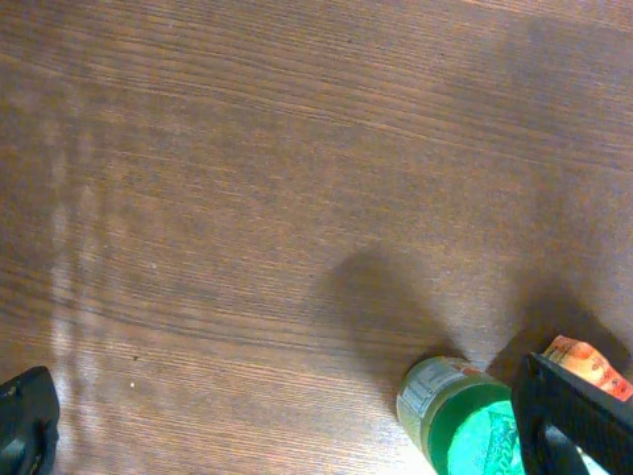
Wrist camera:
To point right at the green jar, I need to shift 4.0 in right and 4.5 in down.
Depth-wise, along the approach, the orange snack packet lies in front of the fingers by 6.0 in.
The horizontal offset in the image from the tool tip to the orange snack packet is 7.9 in right.
